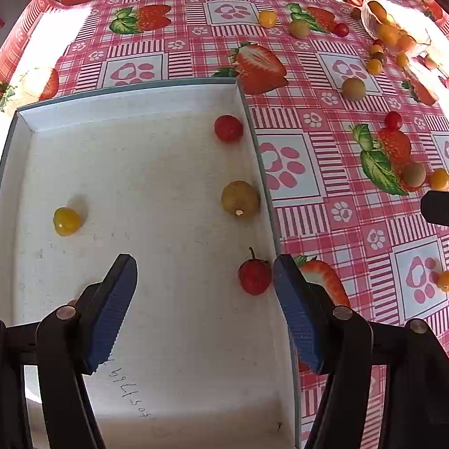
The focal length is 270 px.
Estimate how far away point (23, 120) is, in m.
0.217
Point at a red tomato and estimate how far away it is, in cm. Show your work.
Pixel: (227, 128)
Edges: (228, 114), (228, 143)
Size in the image = 143 - 114 = 29 px
True size ≈ 2.4 cm
Distance from the camera = focal length · true size / size in the image = 270 · 2.4 / 29 = 22.3 cm
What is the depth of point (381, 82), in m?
0.275
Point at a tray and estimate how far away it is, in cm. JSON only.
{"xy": [131, 94], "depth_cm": 22.1}
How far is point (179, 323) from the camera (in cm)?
17.0
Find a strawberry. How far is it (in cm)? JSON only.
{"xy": [254, 276], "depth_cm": 16.9}
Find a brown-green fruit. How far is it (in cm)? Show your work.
Pixel: (240, 199)
Edges: (237, 216), (245, 181)
Size in the image = √((245 - 237)² + (216 - 181)²) = 36 px
True size ≈ 2.5 cm
Distance from the camera = focal length · true size / size in the image = 270 · 2.5 / 36 = 18.8 cm
